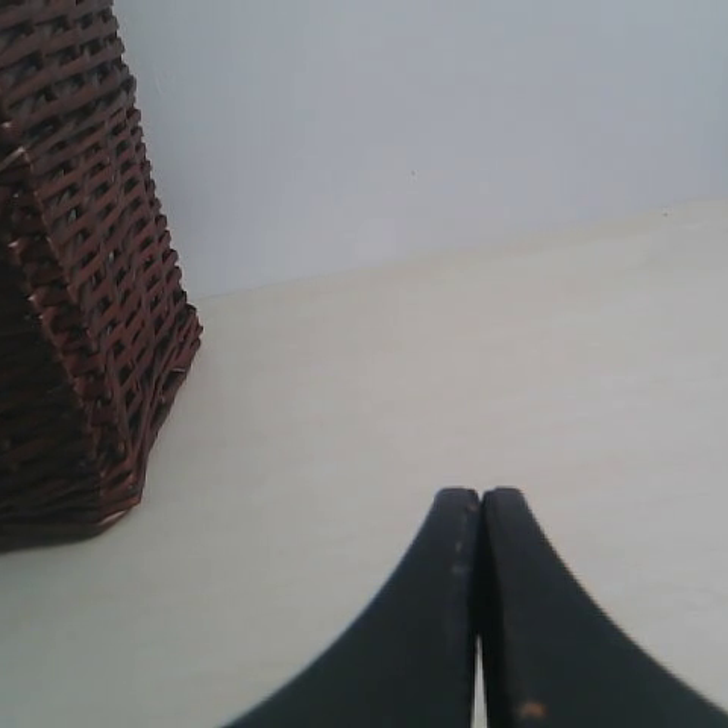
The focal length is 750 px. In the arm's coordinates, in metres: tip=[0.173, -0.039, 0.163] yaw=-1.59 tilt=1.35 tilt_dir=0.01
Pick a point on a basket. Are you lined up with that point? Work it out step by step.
Basket: at (69, 273)
Spot straight below the gripper: below the image
Offset right in the image ≈ -0.200 m
Offset up in the image ≈ 0.234 m
Image right, in the arm's axes = (cos(yaw), sin(yaw)) = (cos(-1.59), sin(-1.59)) = (-0.019, -1.000)
Image up, in the arm's axes = (-sin(yaw), cos(yaw)) = (1.000, -0.019)
Move = offset right × image right + offset up × image up = -0.200 × (-0.019, -1.000) + 0.234 × (1.000, -0.019) = (0.238, 0.196) m
Goal = tip + move = (0.173, -0.039) + (0.238, 0.196) = (0.411, 0.157) m
Distance to move = √(0.238² + 0.196²) = 0.308 m
Lined up (within 0.02 m)? 0.308 ≥ 0.02, so no
